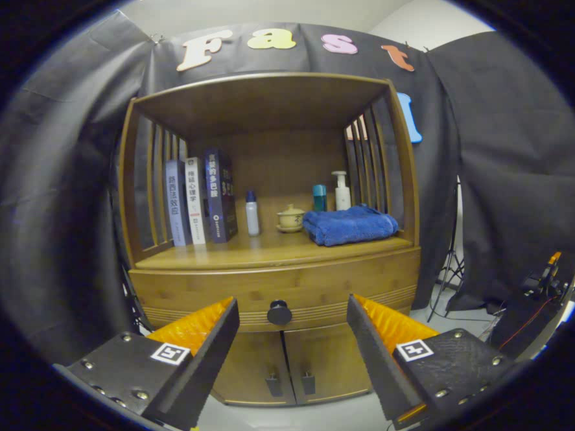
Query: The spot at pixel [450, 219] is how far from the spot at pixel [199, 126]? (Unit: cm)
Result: 117.5
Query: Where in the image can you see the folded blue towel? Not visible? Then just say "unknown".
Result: [350, 225]
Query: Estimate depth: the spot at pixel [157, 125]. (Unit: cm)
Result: 43.8
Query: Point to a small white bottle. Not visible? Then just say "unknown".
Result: [252, 214]
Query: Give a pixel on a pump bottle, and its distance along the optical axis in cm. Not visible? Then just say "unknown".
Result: [341, 191], 60.8 centimeters
